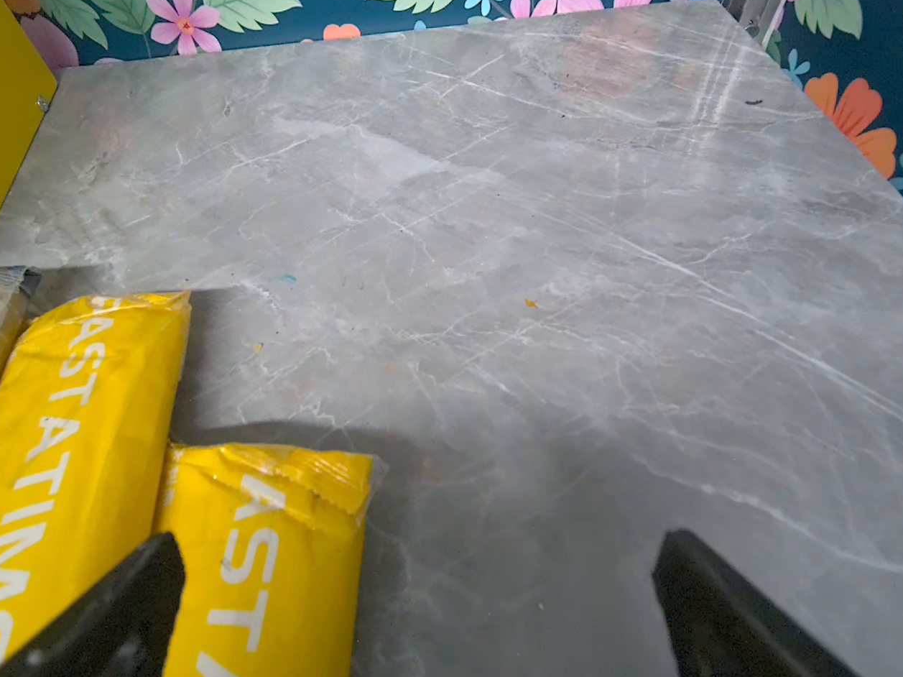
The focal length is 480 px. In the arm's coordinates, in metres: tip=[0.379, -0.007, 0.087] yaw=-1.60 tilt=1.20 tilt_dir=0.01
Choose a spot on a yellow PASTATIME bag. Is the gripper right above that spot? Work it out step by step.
Yellow PASTATIME bag: at (52, 507)
Spot straight below the gripper: (435, 623)
Offset right in the image ≈ -0.109 m
Offset up in the image ≈ 0.023 m
Image right, in the arm's axes = (cos(yaw), sin(yaw)) = (cos(-1.60), sin(-1.60)) = (-0.029, -1.000)
Image up, in the arm's axes = (-sin(yaw), cos(yaw)) = (1.000, -0.029)
Move = offset right * image right + offset up * image up = -0.109 * (-0.029, -1.000) + 0.023 * (1.000, -0.029) = (0.026, 0.108) m
Target = tip + move = (0.379, -0.007) + (0.026, 0.108) = (0.405, 0.101) m
Distance to move = sqrt(0.026^2 + 0.108^2) = 0.111 m
Lined up (within 0.02 m)? 0.111 >= 0.02, so no
